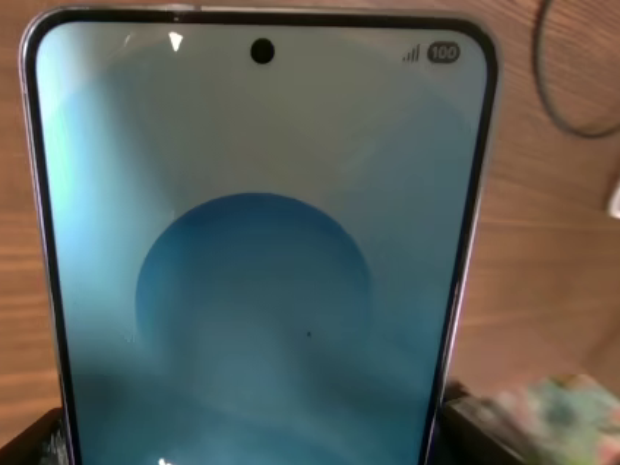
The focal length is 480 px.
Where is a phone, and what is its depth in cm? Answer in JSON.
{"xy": [258, 139], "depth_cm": 7.6}
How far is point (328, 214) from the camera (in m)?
0.08
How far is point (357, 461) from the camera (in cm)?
9.5
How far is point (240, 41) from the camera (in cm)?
7.1
